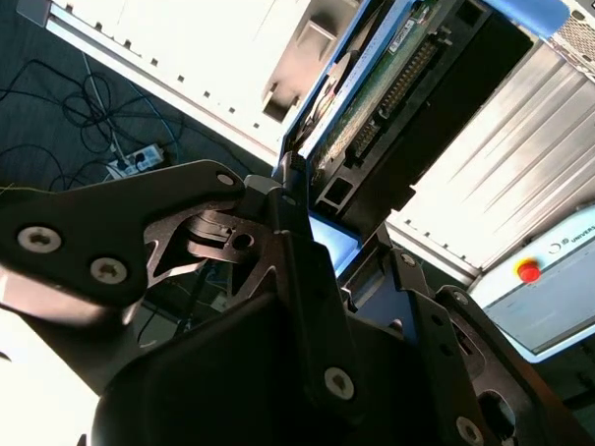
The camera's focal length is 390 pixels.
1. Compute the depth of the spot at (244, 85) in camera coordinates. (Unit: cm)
52.5 centimetres
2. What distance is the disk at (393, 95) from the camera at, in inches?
4.7 inches
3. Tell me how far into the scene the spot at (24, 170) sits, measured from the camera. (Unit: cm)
153.9 centimetres
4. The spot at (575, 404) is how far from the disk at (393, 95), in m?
2.584 metres
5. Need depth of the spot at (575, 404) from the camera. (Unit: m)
2.034 metres
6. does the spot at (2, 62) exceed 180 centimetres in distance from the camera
no
